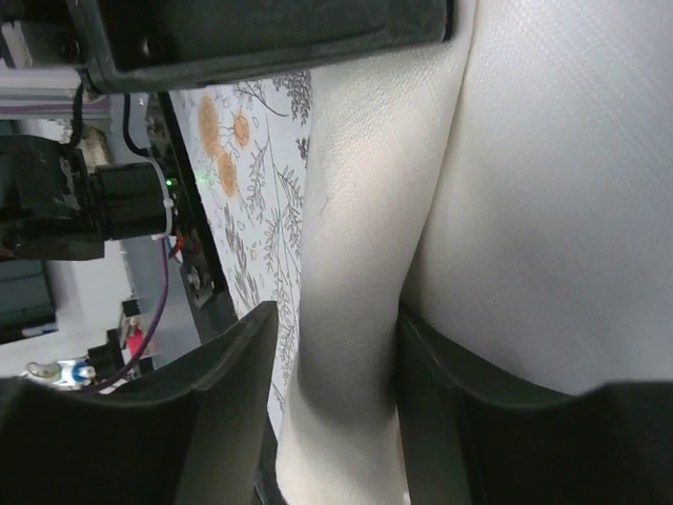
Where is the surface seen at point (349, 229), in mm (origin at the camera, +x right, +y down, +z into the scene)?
(4, -8, 120)

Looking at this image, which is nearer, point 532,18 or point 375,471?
point 532,18

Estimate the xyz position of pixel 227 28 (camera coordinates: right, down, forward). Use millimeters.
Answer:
(-27, -56, 101)

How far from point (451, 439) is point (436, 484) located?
18mm

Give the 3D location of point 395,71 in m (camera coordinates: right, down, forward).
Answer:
(0.016, -0.049, 0.108)

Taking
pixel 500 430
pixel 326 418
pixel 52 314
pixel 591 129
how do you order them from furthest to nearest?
pixel 52 314 > pixel 326 418 > pixel 591 129 > pixel 500 430

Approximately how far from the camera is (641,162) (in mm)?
83

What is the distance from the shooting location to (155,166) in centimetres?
34.2

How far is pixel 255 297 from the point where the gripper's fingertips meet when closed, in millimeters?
128

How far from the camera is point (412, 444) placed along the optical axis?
0.108 meters

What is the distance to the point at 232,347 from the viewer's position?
0.098 meters

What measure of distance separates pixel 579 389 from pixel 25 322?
2458 mm

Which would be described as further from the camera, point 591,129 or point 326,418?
point 326,418

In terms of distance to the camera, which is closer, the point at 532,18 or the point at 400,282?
the point at 532,18

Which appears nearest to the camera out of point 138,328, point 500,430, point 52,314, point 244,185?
point 500,430

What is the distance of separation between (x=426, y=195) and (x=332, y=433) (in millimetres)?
83

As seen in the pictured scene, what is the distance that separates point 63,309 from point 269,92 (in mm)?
2311

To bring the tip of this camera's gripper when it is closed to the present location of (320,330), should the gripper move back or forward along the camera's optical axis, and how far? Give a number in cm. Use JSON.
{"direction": "back", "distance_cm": 1.9}

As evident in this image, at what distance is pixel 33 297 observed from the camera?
2.006 meters

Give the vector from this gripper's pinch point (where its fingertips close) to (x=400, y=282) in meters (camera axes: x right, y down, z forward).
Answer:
(0.021, -0.011, -0.020)

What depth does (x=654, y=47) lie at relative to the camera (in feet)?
0.256

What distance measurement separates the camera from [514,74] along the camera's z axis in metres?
0.101

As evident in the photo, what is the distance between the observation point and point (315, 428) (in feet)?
0.458

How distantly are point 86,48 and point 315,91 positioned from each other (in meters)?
0.061

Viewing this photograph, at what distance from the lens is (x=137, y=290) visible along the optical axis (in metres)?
0.714

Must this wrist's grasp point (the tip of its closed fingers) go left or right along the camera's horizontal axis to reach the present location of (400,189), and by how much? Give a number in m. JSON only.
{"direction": "right", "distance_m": 0.019}

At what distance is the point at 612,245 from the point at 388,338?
66 mm
